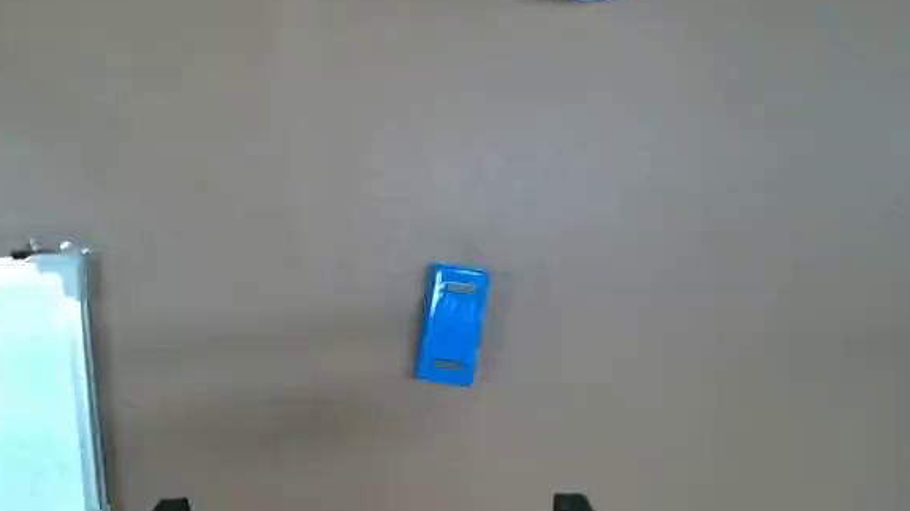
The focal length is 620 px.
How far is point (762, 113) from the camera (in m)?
0.575
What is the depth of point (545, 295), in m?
0.587
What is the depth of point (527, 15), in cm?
56.8
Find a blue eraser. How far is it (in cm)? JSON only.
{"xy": [458, 290], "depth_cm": 55.8}
